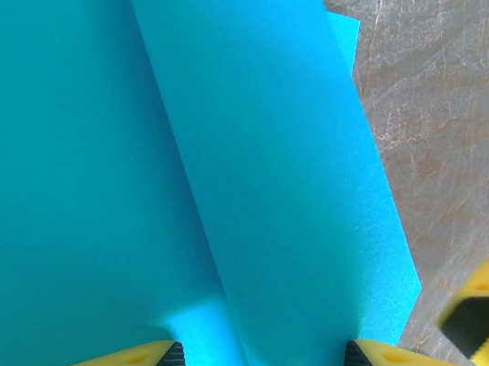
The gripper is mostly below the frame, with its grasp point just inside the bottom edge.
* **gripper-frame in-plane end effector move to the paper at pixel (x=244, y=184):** left 0.4 centimetres and up 4.4 centimetres
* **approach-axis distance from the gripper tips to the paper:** 0.8 centimetres
